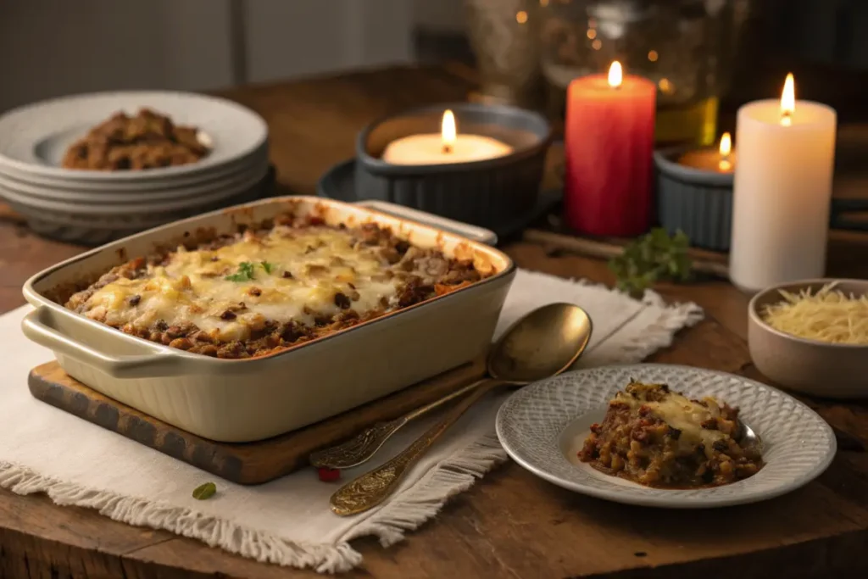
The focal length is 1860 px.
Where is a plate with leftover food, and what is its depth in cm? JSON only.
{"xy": [665, 437], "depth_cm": 103.2}
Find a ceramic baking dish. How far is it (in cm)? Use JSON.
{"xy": [286, 370], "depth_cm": 104.6}
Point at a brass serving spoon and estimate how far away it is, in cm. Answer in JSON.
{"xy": [505, 366], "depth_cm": 118.3}
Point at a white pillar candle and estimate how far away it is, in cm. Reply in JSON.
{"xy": [781, 191], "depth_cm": 129.1}
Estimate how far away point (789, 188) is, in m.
1.290
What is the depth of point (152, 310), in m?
1.113
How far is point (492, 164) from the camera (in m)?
1.412
